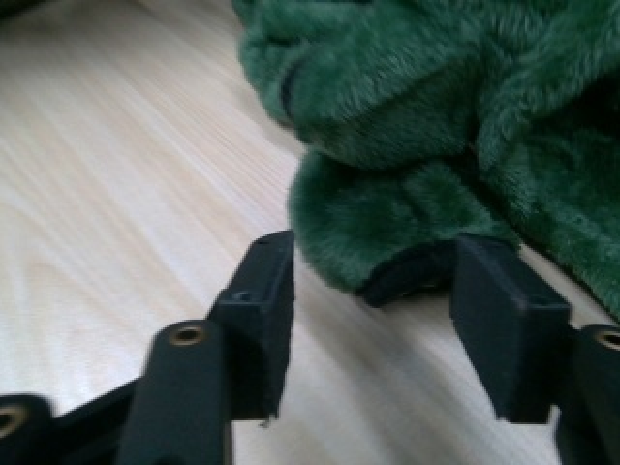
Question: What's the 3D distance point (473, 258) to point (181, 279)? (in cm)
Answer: 10

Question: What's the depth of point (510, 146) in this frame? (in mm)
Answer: 132

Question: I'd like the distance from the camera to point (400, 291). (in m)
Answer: 0.13

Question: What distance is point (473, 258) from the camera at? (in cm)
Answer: 9

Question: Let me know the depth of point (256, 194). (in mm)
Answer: 166

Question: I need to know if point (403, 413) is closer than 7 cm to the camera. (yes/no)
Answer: No

